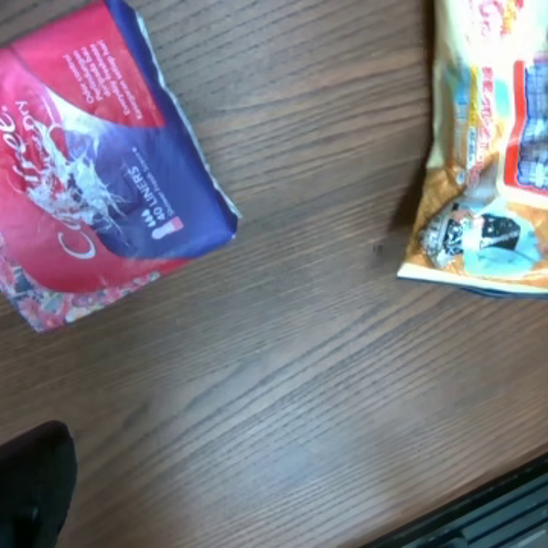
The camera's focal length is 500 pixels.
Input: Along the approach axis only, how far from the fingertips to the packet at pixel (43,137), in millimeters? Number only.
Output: 163
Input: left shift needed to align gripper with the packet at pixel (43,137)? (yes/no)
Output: yes
